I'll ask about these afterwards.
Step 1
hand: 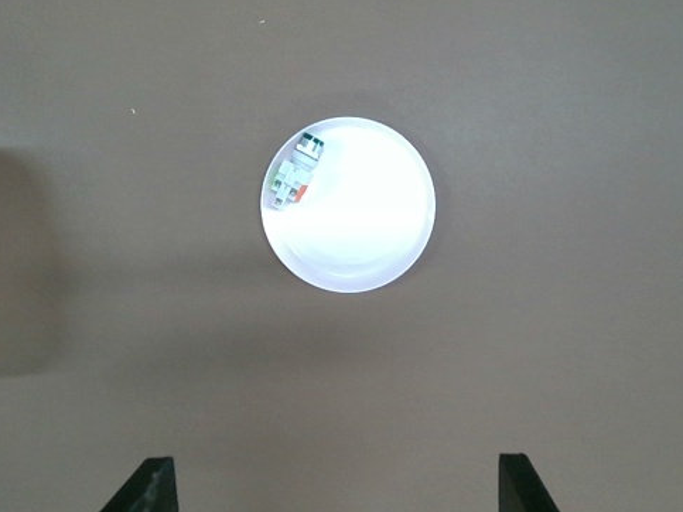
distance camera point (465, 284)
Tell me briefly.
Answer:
595 millimeters, roughly.
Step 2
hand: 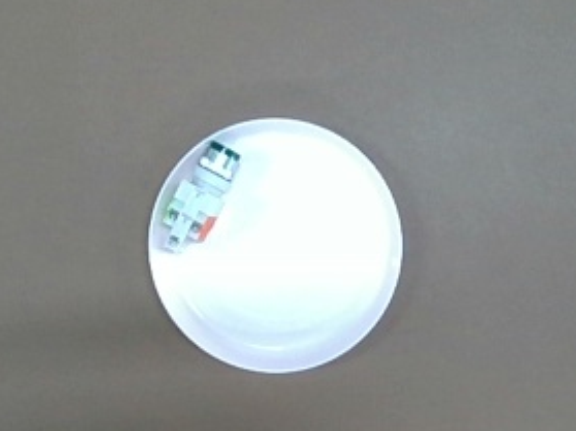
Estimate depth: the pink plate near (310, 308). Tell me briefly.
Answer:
Estimated at 594 millimeters.
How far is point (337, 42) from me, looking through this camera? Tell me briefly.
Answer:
596 millimeters or so.
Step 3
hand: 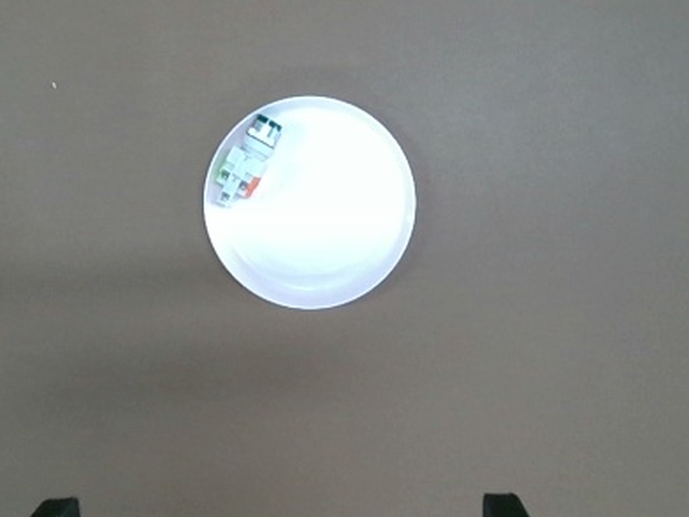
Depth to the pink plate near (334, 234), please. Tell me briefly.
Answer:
606 millimeters.
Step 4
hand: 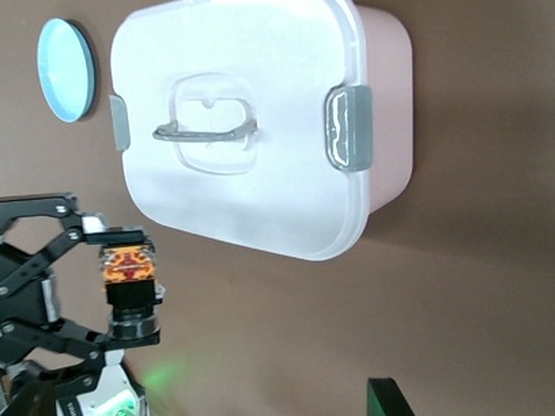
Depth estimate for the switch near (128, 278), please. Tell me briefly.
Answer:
About 367 millimeters from the camera.
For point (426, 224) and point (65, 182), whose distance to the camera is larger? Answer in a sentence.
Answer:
The farther one is point (65, 182).
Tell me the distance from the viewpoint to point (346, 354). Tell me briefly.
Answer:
Maybe 669 millimeters.
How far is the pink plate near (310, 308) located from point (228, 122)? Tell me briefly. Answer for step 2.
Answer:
~149 millimeters
